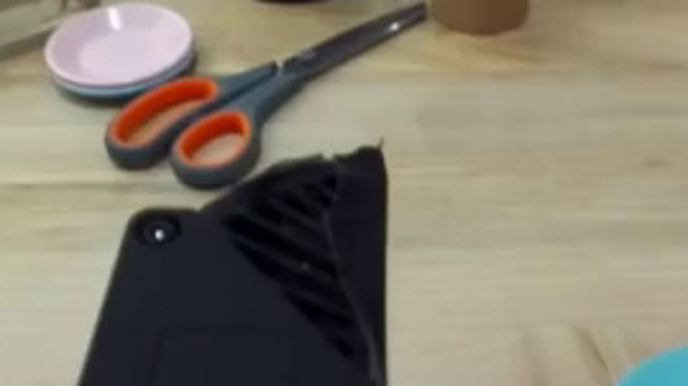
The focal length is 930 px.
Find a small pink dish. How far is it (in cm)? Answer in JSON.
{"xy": [118, 44], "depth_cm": 52.7}
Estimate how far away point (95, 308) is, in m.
0.383
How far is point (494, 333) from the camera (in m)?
0.372
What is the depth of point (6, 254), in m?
0.409
